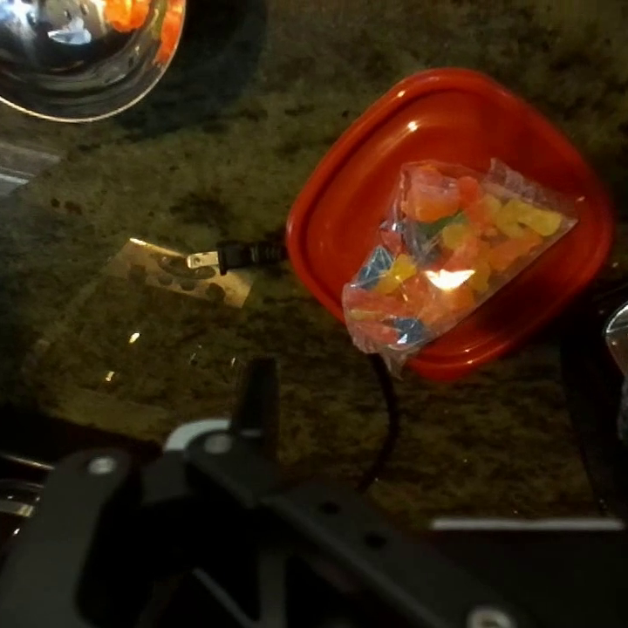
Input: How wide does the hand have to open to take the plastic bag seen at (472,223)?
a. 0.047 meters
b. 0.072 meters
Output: b
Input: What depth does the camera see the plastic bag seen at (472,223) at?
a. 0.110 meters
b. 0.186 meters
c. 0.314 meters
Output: c
